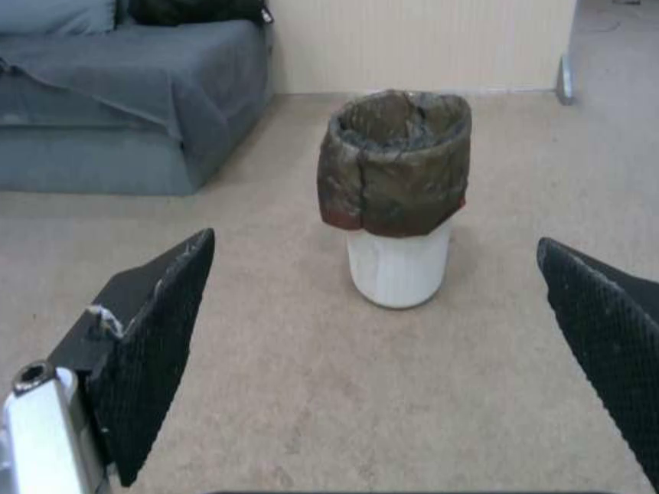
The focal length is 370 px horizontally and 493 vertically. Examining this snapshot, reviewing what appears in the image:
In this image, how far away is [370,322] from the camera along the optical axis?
2.256 ft

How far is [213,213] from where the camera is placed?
103.0 centimetres

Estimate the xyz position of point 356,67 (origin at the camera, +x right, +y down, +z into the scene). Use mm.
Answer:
(115, -573, 1604)

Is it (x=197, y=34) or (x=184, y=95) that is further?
(x=197, y=34)

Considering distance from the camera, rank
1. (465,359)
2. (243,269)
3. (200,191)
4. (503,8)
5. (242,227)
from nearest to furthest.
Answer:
(465,359) → (243,269) → (242,227) → (200,191) → (503,8)

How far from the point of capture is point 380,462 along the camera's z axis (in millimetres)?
502

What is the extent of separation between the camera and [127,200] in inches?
44.09

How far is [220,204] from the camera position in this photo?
41.83 inches

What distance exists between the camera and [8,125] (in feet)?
3.65

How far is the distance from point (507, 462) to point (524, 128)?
40.21 inches

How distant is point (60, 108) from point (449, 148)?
1062 mm

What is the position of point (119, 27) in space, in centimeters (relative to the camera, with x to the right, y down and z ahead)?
(-80.2, -62.6, 142.9)

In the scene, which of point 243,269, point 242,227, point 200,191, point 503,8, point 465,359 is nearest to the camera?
point 465,359

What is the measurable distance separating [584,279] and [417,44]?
158.2cm

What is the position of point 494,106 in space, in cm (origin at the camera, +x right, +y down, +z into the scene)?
(62.8, -39.7, 142.1)

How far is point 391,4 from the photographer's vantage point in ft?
4.87

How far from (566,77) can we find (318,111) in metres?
0.94

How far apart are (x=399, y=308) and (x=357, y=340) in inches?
3.77

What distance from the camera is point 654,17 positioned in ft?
7.27

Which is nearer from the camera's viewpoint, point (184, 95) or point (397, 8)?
point (184, 95)

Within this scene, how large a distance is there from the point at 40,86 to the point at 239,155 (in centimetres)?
56.5

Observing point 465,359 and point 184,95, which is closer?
point 465,359

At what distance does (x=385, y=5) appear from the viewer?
148.8cm
